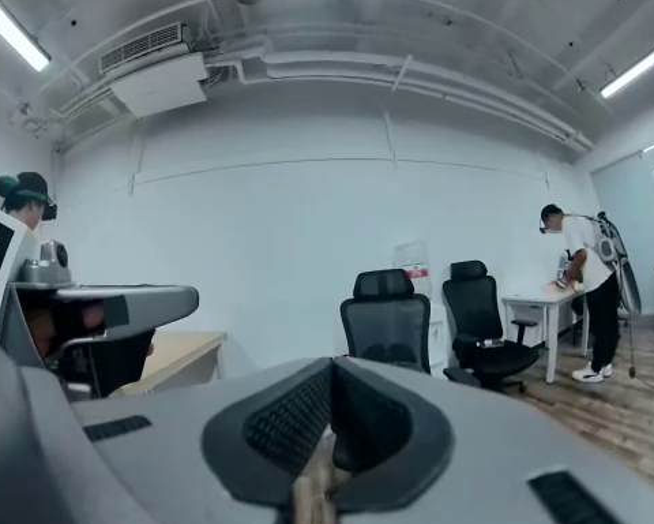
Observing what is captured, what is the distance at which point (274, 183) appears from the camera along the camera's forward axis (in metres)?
1.526

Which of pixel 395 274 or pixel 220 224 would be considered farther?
pixel 220 224

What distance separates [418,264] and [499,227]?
113.9 cm

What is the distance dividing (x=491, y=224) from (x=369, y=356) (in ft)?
5.548

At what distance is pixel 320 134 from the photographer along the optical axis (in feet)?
5.235

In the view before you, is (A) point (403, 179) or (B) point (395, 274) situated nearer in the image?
(B) point (395, 274)

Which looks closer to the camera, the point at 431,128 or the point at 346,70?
the point at 346,70

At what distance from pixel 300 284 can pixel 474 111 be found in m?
2.741

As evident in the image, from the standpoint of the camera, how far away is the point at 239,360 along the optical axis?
1.376 m

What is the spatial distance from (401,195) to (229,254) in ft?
4.660

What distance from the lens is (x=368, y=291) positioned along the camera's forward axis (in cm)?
112.3

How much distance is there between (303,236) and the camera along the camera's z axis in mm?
1498

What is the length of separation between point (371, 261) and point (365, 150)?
0.945 m

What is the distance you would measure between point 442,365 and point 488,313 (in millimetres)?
601

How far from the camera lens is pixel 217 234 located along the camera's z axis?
145.9cm

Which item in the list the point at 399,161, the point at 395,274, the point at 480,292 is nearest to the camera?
the point at 395,274

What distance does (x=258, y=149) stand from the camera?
1549mm

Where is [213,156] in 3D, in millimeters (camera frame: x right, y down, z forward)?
(-973, -895, 1520)

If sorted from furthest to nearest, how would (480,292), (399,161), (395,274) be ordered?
(399,161) → (480,292) → (395,274)

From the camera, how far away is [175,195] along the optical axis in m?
1.469

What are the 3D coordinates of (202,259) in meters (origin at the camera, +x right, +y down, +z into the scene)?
(-0.944, -0.014, 1.433)

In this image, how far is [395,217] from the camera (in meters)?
1.559

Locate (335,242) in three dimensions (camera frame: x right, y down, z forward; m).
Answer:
(0.065, -0.146, 1.509)
